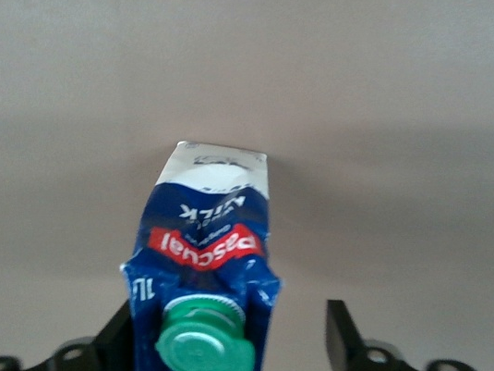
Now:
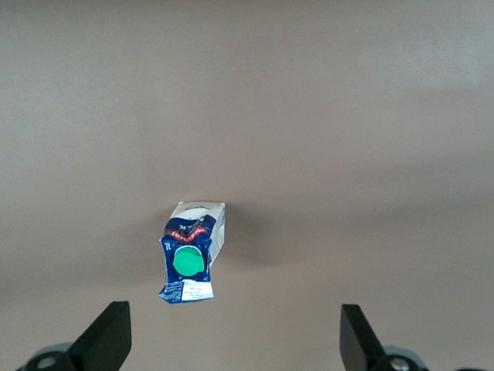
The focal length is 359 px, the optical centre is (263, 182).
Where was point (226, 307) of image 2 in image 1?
hidden
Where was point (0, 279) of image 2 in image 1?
out of view
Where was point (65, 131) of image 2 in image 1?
out of view
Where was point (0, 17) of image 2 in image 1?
out of view
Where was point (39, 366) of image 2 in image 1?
on the gripper
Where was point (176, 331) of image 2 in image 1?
hidden
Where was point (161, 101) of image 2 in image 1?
out of view
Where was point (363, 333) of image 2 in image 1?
on the gripper
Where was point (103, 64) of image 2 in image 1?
out of view
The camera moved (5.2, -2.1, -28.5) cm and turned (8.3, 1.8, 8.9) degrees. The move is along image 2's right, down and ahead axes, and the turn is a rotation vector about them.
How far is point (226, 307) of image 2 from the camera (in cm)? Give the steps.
Match in image 1: hidden, so can't triangulate
Depth by eye ≈ 62.2 cm
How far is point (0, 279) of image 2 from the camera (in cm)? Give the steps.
Match in image 1: out of view, so can't triangulate
Depth by eye ≈ 59.6 cm
